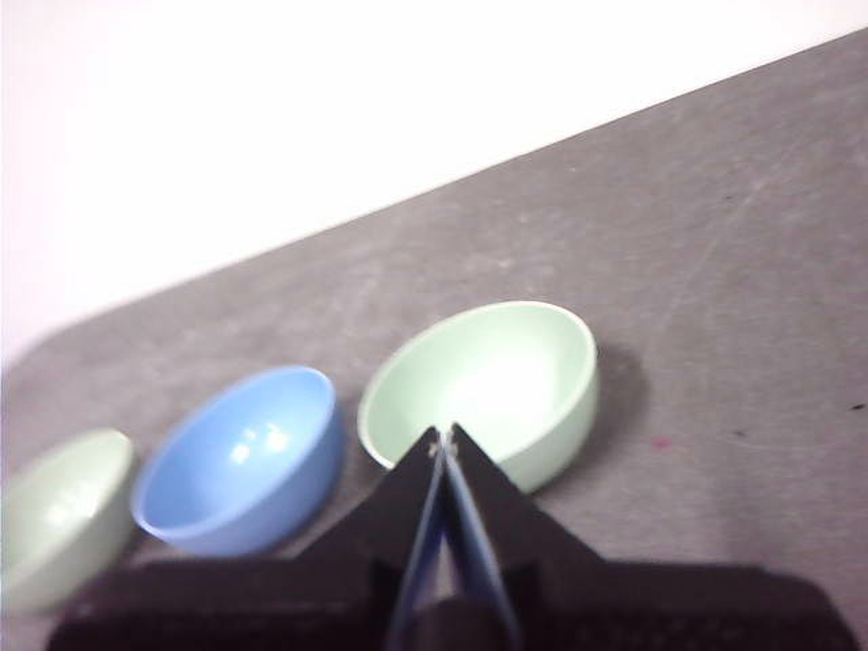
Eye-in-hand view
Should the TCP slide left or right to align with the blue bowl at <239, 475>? left
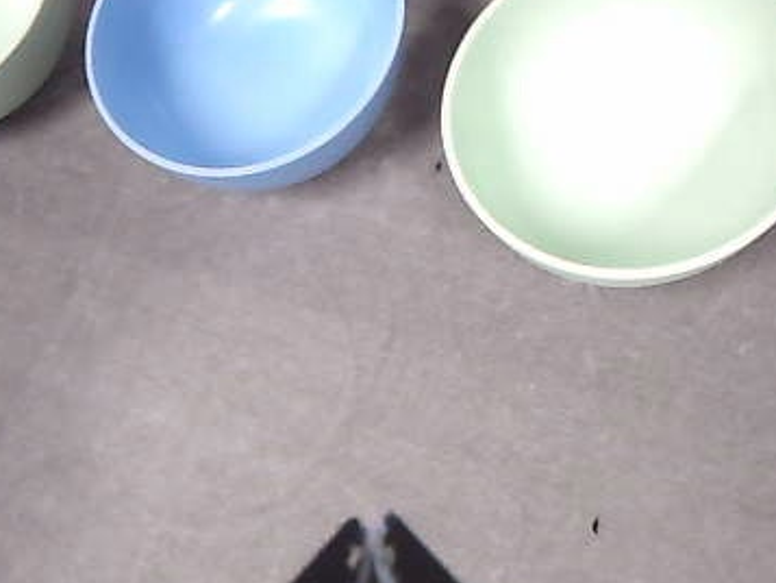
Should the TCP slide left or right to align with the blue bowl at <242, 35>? left
